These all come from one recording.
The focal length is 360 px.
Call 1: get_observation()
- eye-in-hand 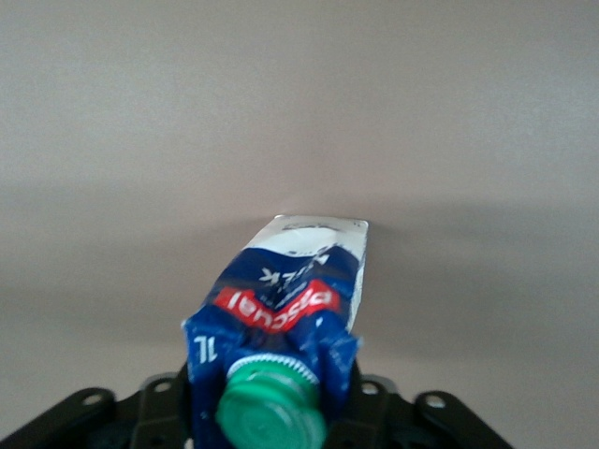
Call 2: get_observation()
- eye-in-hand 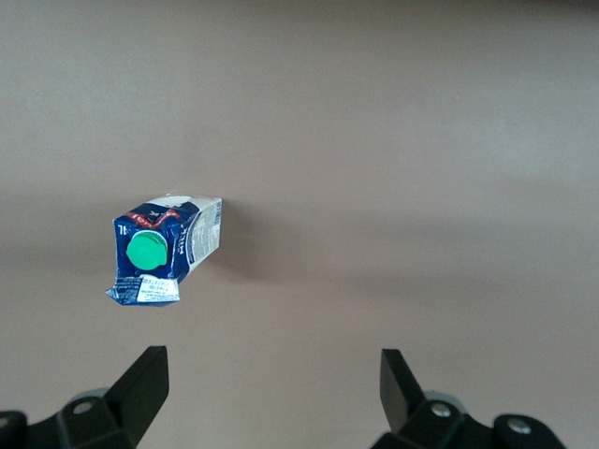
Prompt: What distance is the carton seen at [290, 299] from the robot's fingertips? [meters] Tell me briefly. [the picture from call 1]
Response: 0.050m.

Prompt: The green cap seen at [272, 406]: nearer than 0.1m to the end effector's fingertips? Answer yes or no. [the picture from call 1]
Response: Yes

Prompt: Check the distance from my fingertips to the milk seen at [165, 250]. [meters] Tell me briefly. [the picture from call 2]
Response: 0.179m in a straight line.

